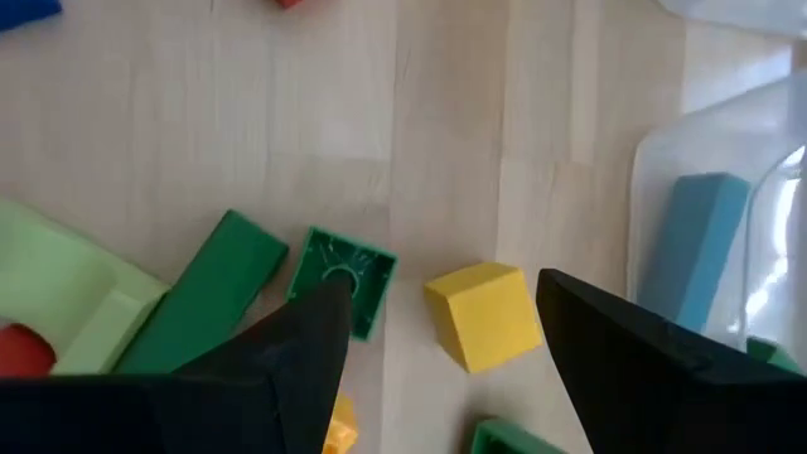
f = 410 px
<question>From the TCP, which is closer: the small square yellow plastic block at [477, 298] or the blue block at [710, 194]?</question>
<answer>The answer is the small square yellow plastic block.</answer>
